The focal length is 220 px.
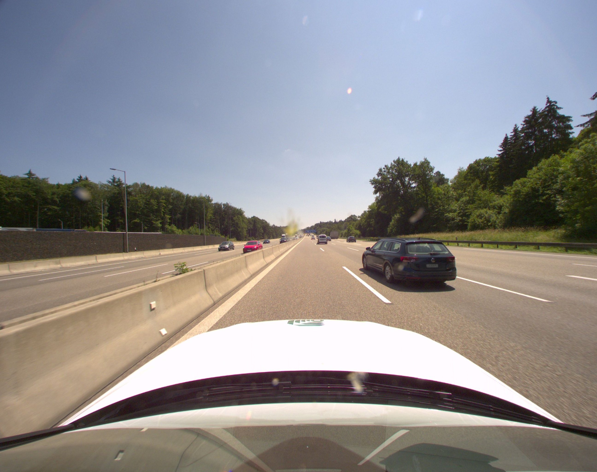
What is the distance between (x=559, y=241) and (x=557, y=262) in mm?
13720

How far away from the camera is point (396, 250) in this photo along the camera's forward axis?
700 cm

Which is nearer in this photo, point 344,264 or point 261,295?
point 261,295

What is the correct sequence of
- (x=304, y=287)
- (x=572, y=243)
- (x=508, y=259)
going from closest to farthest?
(x=304, y=287), (x=508, y=259), (x=572, y=243)

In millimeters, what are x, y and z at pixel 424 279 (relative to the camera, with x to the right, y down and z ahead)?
(2802, 1029, 5155)

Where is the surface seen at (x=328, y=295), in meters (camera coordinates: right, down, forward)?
(0.65, 1.52, 5.70)

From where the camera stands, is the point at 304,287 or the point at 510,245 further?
the point at 510,245

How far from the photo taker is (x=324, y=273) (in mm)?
9074

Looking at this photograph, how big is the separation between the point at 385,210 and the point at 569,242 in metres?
54.9

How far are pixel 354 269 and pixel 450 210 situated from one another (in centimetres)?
5535

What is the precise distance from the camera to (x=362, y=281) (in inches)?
287

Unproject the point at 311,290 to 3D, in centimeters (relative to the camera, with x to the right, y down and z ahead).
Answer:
(23, 153, 620)

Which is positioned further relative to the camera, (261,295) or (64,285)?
(64,285)

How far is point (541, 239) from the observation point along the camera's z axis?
72.9 ft

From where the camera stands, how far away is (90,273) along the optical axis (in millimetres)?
15116

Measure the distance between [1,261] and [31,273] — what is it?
18.6 ft

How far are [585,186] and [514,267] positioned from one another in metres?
18.4

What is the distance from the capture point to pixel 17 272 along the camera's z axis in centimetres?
1767

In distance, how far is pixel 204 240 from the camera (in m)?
58.6

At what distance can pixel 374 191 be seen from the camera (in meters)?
70.8

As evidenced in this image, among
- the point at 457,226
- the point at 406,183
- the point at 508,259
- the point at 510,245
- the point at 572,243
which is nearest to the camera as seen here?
the point at 508,259

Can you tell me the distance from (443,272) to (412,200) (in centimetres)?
6126

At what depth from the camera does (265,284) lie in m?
7.16
